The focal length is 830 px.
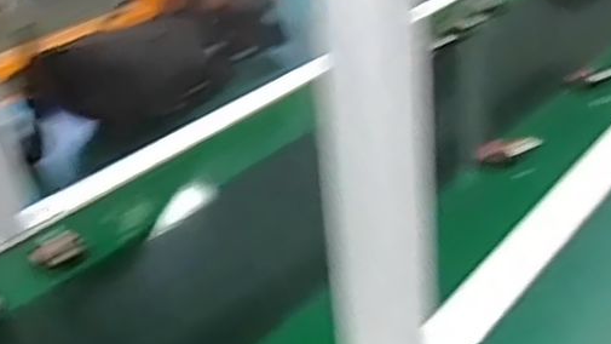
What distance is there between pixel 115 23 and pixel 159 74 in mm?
117

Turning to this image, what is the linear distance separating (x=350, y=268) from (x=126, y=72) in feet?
2.19

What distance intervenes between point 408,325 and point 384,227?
71mm

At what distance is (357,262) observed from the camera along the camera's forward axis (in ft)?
1.62

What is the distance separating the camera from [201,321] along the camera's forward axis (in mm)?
862

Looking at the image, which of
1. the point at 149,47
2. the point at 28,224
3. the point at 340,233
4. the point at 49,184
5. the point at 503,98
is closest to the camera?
the point at 340,233

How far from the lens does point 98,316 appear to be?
0.84 metres

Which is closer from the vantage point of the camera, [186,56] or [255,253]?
[255,253]

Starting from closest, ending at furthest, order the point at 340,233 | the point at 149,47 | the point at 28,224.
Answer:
1. the point at 340,233
2. the point at 28,224
3. the point at 149,47

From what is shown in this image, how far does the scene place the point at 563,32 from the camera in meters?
2.21

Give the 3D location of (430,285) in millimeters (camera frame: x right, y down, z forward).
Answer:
(77, 70, 512)

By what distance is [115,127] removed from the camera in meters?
1.12

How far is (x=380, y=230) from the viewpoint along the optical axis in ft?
1.58

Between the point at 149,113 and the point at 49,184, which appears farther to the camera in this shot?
the point at 149,113

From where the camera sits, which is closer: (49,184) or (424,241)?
(424,241)

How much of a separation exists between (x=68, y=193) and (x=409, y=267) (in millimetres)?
405

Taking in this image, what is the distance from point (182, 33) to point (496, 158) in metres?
0.46

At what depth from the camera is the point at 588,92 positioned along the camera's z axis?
0.99 metres

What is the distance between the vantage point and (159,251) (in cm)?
84.4

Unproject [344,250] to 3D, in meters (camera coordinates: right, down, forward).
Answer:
(0.023, 0.046, 0.490)

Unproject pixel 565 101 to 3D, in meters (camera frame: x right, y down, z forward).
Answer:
(0.324, -0.088, 1.031)

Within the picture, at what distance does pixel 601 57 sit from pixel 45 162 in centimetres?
165.5

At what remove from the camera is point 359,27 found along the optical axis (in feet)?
1.40
